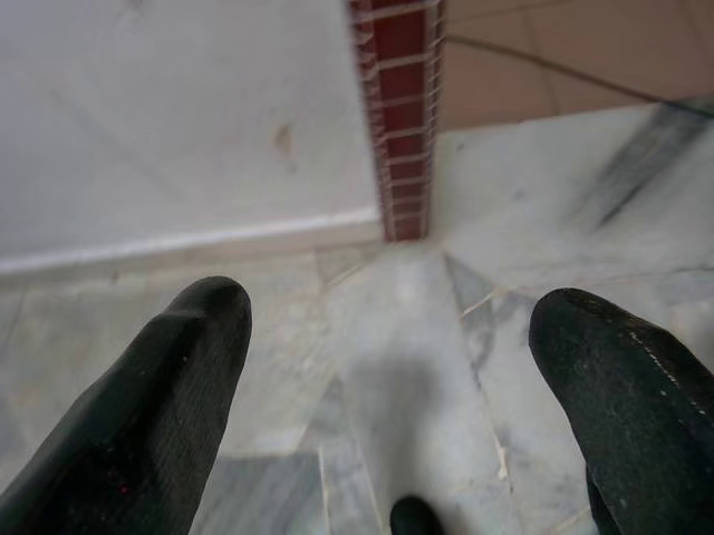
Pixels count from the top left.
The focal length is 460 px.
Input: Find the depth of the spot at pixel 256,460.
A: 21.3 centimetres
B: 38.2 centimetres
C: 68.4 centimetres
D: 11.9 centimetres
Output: C
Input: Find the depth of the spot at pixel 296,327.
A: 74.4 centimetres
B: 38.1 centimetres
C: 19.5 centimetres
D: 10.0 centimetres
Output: A
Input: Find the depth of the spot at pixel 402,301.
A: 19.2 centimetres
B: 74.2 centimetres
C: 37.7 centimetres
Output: B
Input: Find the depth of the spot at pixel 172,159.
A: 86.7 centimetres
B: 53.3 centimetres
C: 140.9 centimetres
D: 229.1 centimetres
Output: B
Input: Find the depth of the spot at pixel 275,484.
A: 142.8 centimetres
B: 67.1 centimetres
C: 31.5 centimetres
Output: B
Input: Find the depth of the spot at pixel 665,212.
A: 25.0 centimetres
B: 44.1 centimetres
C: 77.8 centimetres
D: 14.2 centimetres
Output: C
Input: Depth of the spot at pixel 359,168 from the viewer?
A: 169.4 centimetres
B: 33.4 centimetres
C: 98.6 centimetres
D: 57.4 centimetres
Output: D
